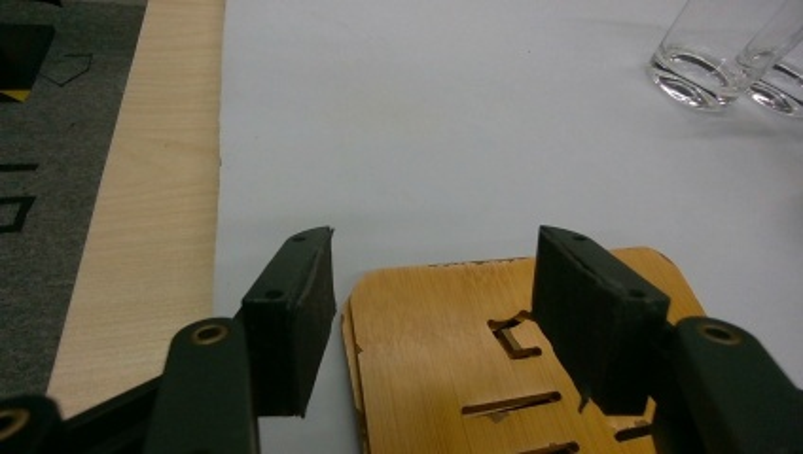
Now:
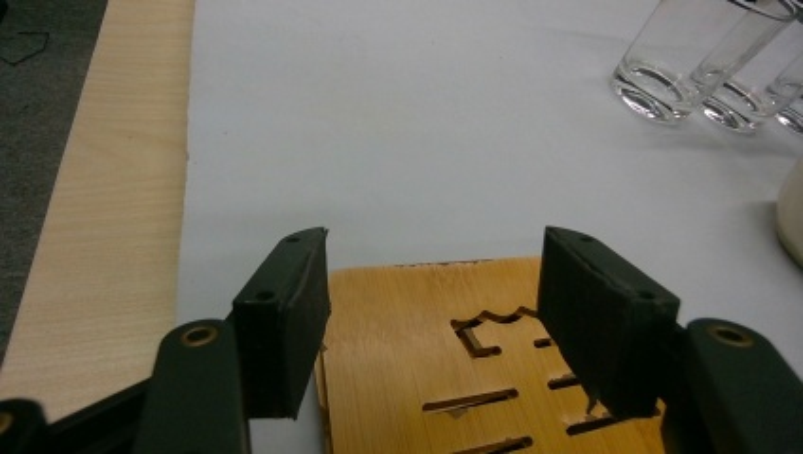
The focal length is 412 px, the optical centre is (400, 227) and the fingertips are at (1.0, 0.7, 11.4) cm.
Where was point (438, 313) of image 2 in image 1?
[474, 313]
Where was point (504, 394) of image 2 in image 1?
[546, 397]
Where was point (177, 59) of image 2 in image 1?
[208, 69]
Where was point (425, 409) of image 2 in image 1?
[463, 413]
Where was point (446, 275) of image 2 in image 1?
[481, 274]
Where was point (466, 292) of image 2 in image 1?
[503, 291]
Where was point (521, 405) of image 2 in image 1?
[565, 409]
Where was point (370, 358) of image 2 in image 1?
[406, 360]
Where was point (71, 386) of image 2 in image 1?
[115, 388]
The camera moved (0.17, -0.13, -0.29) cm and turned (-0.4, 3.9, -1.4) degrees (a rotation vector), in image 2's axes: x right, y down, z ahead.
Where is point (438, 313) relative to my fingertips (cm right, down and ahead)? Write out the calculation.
Same point in image 1: (474, 313)
Lens distortion: small
With the camera's turn undone = (474, 313) rotated by (0.4, -3.9, 1.4) degrees = (443, 311)
Parallax in x = 443 - 438 = 5 px, too small to triangulate
Depth by eye ≈ 15.3 cm
Right of the camera = (x - centre x) · depth / focal length = (438 - 400) · 15.3 / 412 = 1.4 cm
Down from the camera = (y - centre y) · depth / focal length = (313 - 227) · 15.3 / 412 = 3.2 cm
From the fingertips = (right, down, depth) - fingertips = (1.4, 3.2, 15.3) - (1.0, 0.7, 11.4) = (0.4, 2.5, 3.9) cm
If I closed now, would that point be between the fingertips? no
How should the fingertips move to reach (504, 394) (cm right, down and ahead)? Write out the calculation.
Same point in image 1: (546, 397)
Lens distortion: small
With the camera's turn undone = (546, 397) rotated by (0.4, -3.9, 1.4) degrees = (511, 393)
Parallax in x = 511 - 504 = 7 px, too small to triangulate
Depth by eye ≈ 14.3 cm
Right of the camera = (x - centre x) · depth / focal length = (504 - 400) · 14.3 / 412 = 3.6 cm
Down from the camera = (y - centre y) · depth / focal length = (394 - 227) · 14.3 / 412 = 5.8 cm
From the fingertips = (right, down, depth) - fingertips = (3.6, 5.8, 14.3) - (1.0, 0.7, 11.4) = (2.6, 5.1, 2.9) cm
If I closed now, would that point be between the fingertips? no
